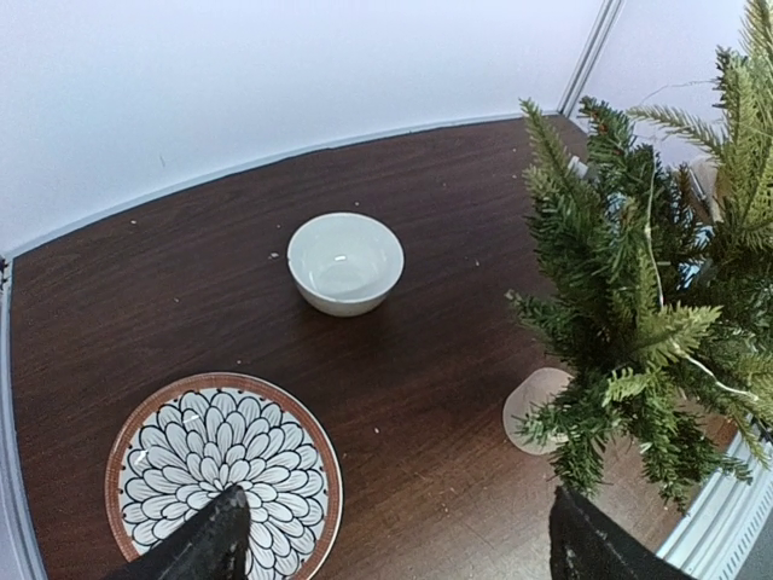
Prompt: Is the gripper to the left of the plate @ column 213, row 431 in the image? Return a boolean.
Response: false

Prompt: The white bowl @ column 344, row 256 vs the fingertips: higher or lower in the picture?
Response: higher

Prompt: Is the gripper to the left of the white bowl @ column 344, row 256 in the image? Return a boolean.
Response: false

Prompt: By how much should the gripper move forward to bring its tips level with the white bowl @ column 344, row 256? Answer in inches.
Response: 14.5

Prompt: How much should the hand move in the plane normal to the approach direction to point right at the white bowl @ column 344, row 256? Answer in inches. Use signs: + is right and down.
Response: (-2.5, 2.0)

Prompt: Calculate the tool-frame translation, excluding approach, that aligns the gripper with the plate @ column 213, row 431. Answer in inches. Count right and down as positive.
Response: (-6.7, 6.1)

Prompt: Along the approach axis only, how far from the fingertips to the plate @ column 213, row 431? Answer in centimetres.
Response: 18.8

